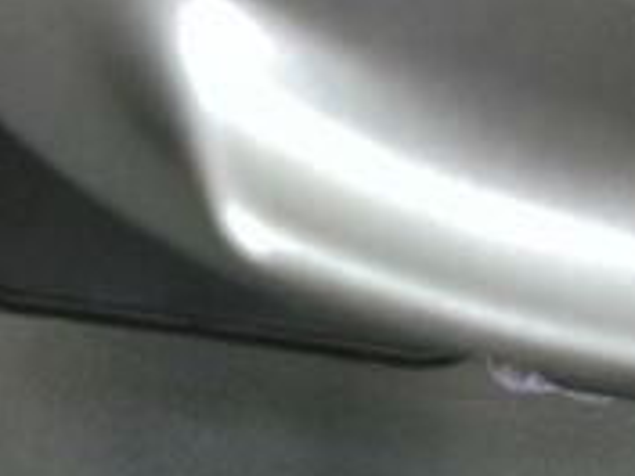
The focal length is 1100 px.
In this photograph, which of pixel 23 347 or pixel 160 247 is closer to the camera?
pixel 160 247

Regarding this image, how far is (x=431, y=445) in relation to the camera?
356mm

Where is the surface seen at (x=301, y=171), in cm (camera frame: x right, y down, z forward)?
(-0.1, -0.4, 6.2)

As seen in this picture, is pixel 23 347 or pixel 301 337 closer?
pixel 301 337

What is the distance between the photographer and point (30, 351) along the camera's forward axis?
1.130 feet

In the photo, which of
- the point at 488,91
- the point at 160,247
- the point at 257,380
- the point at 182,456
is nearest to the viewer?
the point at 488,91

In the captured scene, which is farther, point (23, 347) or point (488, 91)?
point (23, 347)

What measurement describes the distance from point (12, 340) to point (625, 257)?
1.012 ft

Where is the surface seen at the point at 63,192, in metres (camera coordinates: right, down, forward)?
(-0.047, -0.008, 0.201)

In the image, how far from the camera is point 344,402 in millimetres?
359

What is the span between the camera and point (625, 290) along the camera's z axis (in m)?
0.062

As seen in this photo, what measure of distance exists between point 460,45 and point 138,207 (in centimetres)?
2.8

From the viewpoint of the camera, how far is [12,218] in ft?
0.664

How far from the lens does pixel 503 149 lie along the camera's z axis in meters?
0.061

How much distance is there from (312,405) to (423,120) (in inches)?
11.77

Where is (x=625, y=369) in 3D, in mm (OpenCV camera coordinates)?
(17, 7, 62)

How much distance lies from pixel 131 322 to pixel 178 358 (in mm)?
137

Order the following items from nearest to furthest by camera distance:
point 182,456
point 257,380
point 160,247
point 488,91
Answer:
point 488,91 < point 160,247 < point 182,456 < point 257,380

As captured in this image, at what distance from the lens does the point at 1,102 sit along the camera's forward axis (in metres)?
0.079

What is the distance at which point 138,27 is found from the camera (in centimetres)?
6.4

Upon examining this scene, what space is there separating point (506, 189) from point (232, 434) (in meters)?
0.281

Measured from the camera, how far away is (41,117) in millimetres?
76
